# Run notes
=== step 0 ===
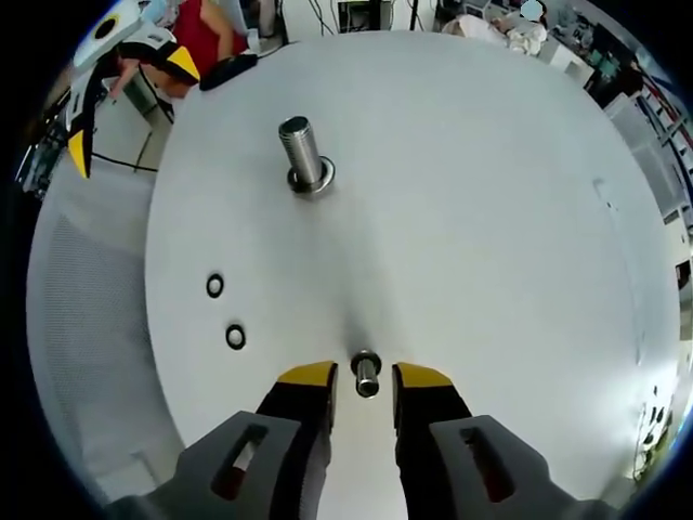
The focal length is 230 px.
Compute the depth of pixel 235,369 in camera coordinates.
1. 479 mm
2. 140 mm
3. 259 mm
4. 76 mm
2. 140 mm
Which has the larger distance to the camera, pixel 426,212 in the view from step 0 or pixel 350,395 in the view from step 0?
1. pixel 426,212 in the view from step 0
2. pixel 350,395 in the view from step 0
1. pixel 426,212 in the view from step 0
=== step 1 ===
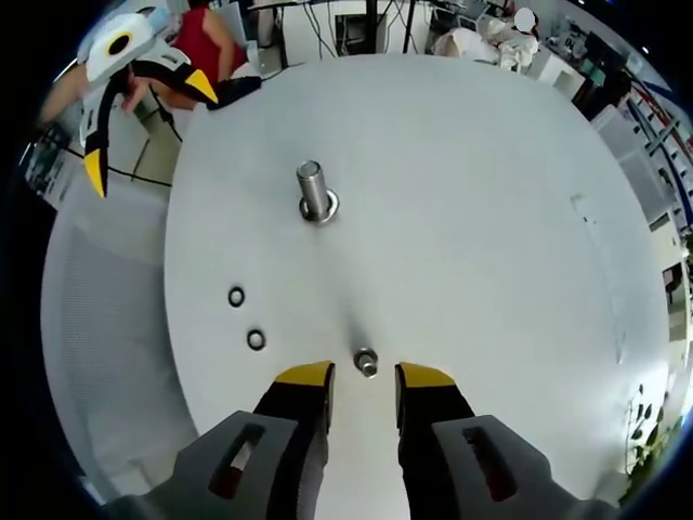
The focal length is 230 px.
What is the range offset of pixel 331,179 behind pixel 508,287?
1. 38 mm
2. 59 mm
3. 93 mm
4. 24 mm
1. 38 mm
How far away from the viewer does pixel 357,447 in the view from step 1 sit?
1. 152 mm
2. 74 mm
1. 152 mm
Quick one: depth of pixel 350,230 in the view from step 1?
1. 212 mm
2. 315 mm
1. 212 mm
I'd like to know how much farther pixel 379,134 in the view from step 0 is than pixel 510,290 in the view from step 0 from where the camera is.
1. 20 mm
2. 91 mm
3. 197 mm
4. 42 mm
4. 42 mm
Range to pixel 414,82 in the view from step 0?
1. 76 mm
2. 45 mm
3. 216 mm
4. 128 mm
3. 216 mm
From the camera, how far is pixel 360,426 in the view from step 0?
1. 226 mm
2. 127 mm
2. 127 mm
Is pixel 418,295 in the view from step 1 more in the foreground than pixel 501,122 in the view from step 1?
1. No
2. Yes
2. Yes
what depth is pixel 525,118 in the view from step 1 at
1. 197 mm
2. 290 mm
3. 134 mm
2. 290 mm
